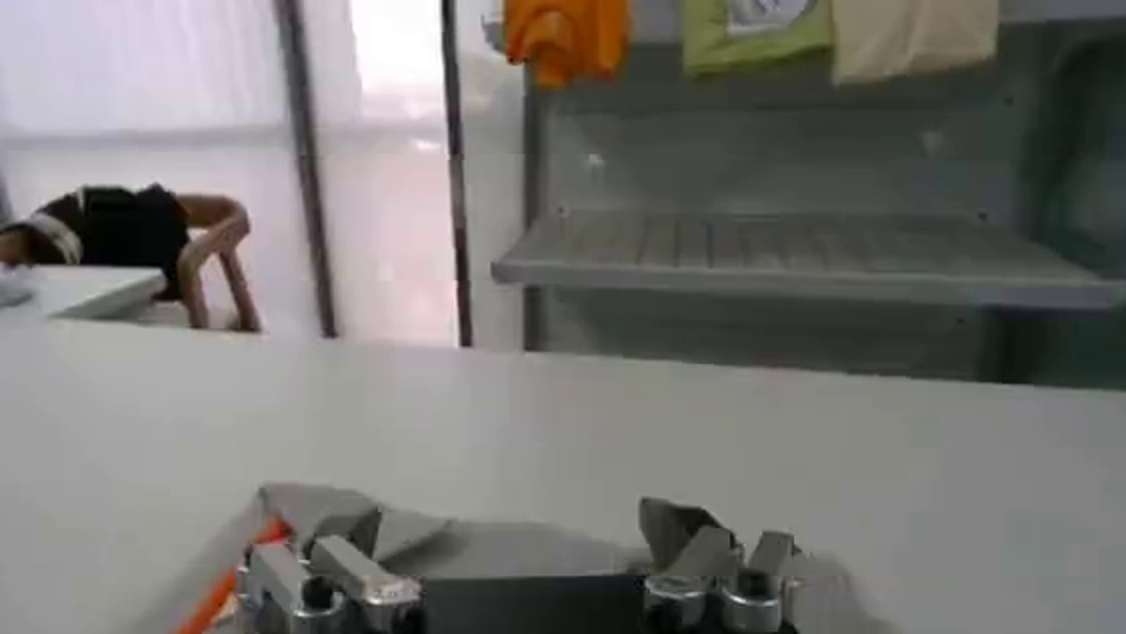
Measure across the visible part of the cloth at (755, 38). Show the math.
Actual span ≈ 18.8 cm
Opposite edges: (685, 38), (831, 38)
Span in pixels = 831 - 685 = 146 px
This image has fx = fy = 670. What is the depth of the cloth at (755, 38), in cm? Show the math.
Distance = focal length · actual span / span in pixels = 670 · 18.8 / 146 = 86.3 cm
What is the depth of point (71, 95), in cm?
200.5
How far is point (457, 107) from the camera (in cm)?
94.3
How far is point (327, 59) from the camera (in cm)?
170.3
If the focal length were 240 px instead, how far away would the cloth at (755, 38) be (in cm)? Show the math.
Distance = focal length · actual span / span in pixels = 240 · 18.8 / 146 = 30.9 cm
